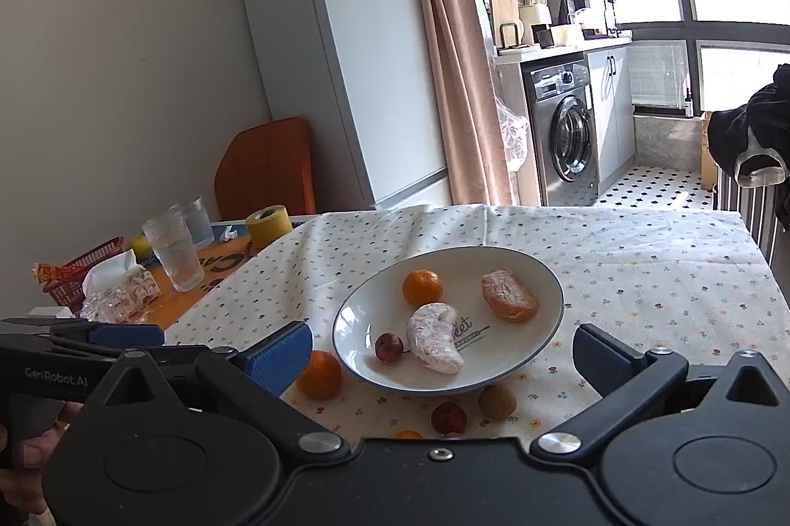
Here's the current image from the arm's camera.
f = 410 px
- Toward which side of the frame must the white plate near [493, 346] be moved to get to the big orange near [320, 380]? Say left or right.
- left
- Does the width of the white plate near [493, 346] fall short of 30cm?
- yes
